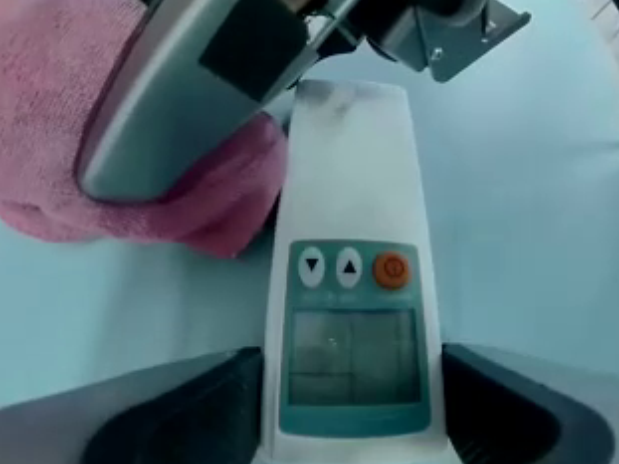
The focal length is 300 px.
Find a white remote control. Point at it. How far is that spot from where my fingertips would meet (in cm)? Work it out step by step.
Where the fingertips would meet: pixel (373, 340), depth ~ 11.0 cm
White remote control: pixel (351, 297), depth ~ 9.0 cm
Ahead = object depth - fingertip depth = 9.0 - 11.0 = -2.0 cm
Right of the fingertips ~ -0.8 cm
Down from the fingertips ~ -2.4 cm
Total distance = sqrt(ahead**2 + right**2 + down**2) = sqrt((-2.0)**2 + (-0.8)**2 + (-2.4)**2) = 3.2 cm
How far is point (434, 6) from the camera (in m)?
0.074
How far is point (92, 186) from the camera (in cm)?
6.6
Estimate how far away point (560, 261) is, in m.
0.129
